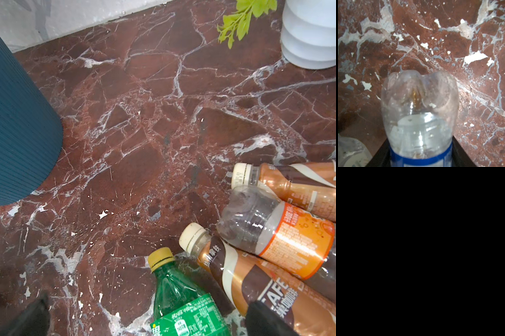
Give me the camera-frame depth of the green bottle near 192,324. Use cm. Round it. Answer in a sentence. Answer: The scene depth at the green bottle near 192,324 is 20 centimeters.
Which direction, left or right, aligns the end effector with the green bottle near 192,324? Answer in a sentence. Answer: The side of the gripper that the green bottle near 192,324 is on is the right.
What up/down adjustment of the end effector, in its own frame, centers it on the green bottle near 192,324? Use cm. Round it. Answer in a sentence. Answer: To line the gripper up with the green bottle near 192,324 in its own frame, it must move 11 centimeters down.
